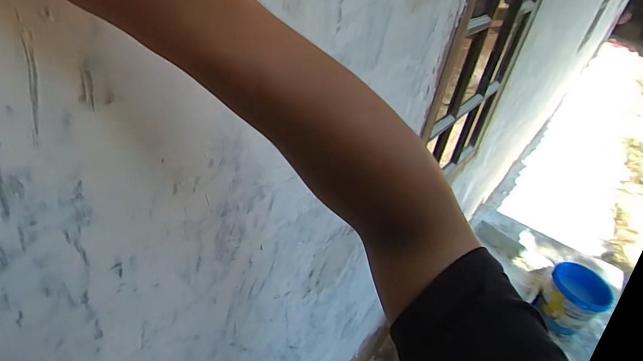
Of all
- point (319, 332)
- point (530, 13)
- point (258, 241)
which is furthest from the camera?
point (530, 13)

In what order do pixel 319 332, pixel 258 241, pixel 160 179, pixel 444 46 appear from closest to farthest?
pixel 160 179 < pixel 258 241 < pixel 444 46 < pixel 319 332

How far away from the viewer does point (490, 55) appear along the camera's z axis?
103.3 centimetres

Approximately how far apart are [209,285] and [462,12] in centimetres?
57.8

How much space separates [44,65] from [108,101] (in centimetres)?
3.9

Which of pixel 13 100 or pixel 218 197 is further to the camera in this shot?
pixel 218 197

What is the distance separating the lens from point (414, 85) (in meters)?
0.62

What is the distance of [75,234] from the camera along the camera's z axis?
0.841ft

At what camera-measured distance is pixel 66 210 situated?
0.798ft

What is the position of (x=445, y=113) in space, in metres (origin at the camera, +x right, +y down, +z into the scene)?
(0.297, -0.162, 0.929)

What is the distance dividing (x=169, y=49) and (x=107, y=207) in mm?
139

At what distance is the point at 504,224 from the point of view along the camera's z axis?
166.2cm

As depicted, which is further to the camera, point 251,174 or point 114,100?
point 251,174

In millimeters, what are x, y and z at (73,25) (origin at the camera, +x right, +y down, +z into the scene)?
(-127, -80, 199)

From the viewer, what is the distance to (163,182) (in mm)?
295

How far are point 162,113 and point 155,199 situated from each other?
7.1 centimetres

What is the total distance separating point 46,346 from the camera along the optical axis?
0.28 metres

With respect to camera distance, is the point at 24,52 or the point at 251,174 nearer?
the point at 24,52

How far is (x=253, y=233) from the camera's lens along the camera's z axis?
1.427 feet

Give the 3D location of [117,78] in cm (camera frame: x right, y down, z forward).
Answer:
(-12.1, -6.1, 22.9)

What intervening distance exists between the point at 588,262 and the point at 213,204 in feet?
5.50

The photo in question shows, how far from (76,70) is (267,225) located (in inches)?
10.94

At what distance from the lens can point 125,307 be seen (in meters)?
0.33
